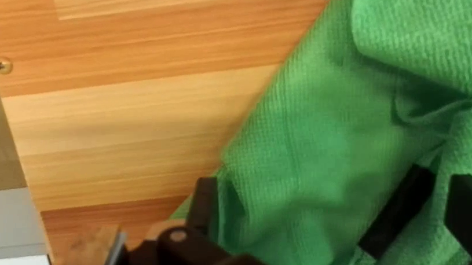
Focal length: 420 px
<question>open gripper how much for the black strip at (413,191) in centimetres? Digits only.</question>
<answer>1.3</answer>
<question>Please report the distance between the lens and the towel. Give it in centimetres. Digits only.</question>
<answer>18.7</answer>
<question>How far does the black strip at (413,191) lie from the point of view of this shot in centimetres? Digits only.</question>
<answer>19.7</answer>
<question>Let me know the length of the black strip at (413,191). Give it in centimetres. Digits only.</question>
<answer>4.9</answer>
